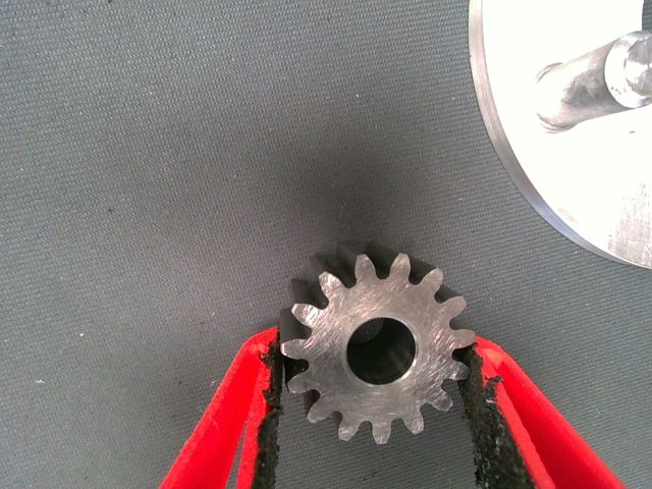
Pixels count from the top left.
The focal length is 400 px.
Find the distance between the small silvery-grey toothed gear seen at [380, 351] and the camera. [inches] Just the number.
3.8
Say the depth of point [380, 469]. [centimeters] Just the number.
11.4
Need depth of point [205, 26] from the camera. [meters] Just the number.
0.093
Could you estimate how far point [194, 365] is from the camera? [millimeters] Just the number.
101
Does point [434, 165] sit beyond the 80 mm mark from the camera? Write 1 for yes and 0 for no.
1
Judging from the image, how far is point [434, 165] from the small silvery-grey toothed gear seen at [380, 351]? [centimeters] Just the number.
5.1
